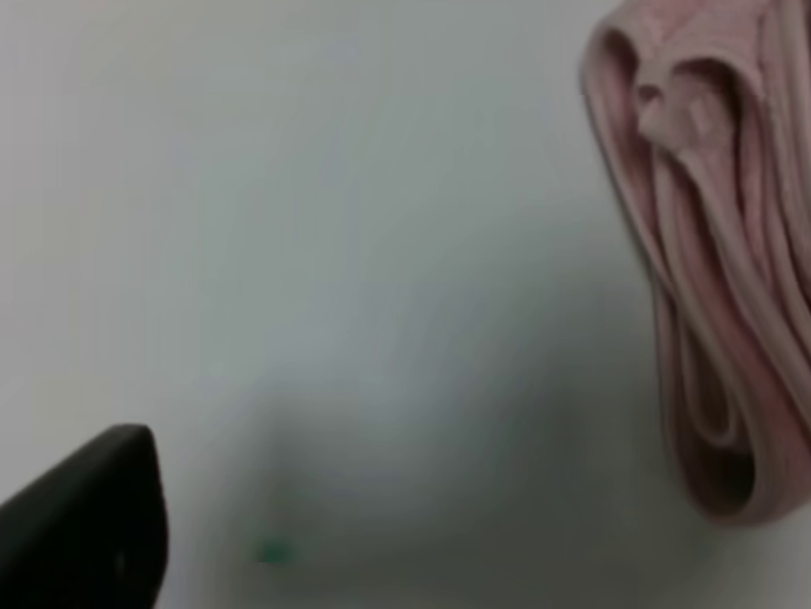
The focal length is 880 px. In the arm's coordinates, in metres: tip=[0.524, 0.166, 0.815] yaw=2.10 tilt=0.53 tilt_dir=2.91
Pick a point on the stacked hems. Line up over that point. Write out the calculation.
Stacked hems: pixel (744, 304)
Spot straight below the gripper: (319, 379)
Offset right in the picture ≈ 0.087 m
Offset up in the picture ≈ 0.018 m
Picture right, in the arm's axes = (cos(yaw), sin(yaw)) = (cos(2.10), sin(2.10)) = (-0.505, 0.863)
Picture up, in the arm's axes = (-sin(yaw), cos(yaw)) = (-0.863, -0.505)
Move = offset right × picture right + offset up × picture up = 0.087 × (-0.505, 0.863) + 0.018 × (-0.863, -0.505) = (-0.059, 0.066) m
Target = tip + move = (0.524, 0.166) + (-0.059, 0.066) = (0.465, 0.232) m
Length of the move = √((-0.059)² + 0.066²) = 0.089 m
Lined up before moving (within 0.02 m)? 0.089 ≥ 0.02, so no
